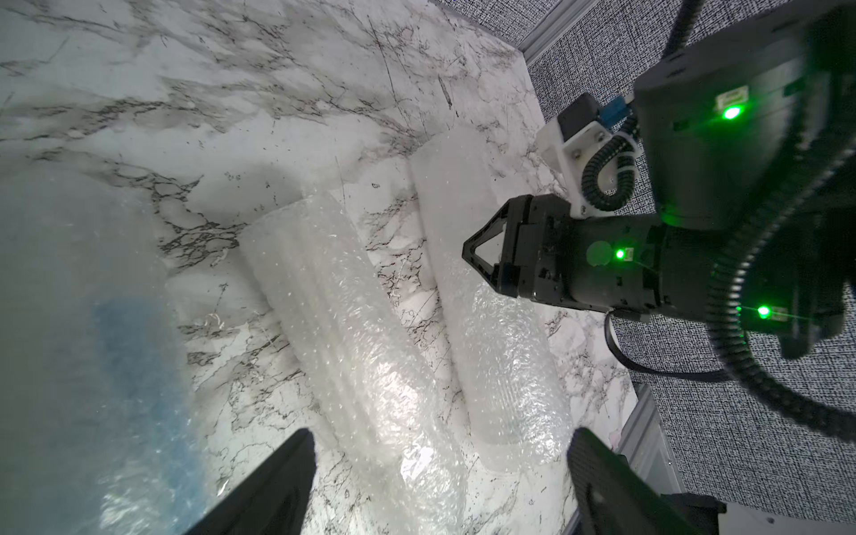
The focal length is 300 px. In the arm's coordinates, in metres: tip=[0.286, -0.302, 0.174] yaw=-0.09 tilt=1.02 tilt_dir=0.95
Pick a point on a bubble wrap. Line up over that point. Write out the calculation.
Bubble wrap: pixel (367, 370)
Where the gripper would land: (292, 414)
Error right in the image ≈ 0.024 m
Error up in the image ≈ 0.026 m
Image right, in the arm's axes = (cos(yaw), sin(yaw)) = (cos(-0.09), sin(-0.09)) = (0.996, -0.090)
Image up, in the arm's axes = (-sin(yaw), cos(yaw)) = (0.090, 0.996)
Move = error right * image right + error up * image up = 0.024 * (0.996, -0.090) + 0.026 * (0.090, 0.996) = (0.026, 0.024) m
Target = tip + move = (0.286, -0.302) + (0.026, 0.024) = (0.312, -0.278) m
Distance to move = sqrt(0.026^2 + 0.024^2) = 0.035 m
Already lined up (within 0.02 m)? 0.035 >= 0.02, so no
